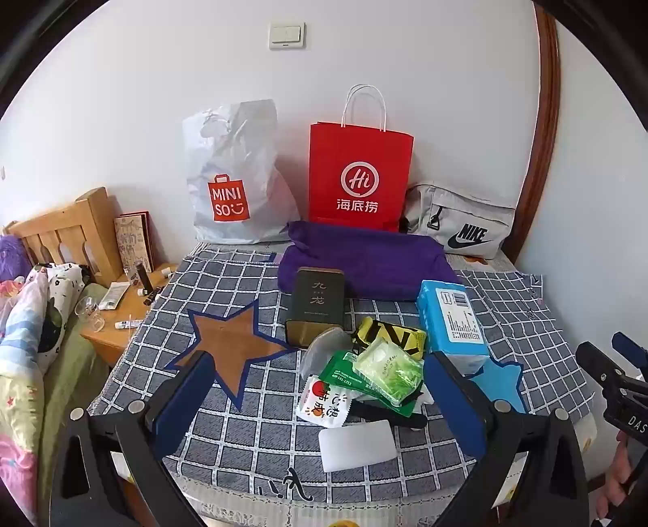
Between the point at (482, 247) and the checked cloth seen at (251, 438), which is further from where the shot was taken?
the point at (482, 247)
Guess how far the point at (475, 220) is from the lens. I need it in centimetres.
54.3 cm
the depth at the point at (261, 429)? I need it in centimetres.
25.8 cm
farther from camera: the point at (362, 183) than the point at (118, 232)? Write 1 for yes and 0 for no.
0
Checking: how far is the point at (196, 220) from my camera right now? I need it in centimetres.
53.1 cm
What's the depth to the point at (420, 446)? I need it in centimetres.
24.4 cm
